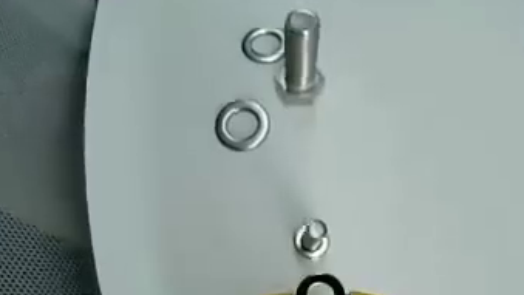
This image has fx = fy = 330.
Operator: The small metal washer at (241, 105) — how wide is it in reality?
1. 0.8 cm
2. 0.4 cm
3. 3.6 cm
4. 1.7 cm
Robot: 3
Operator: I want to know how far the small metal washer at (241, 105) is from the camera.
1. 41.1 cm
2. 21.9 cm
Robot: 2
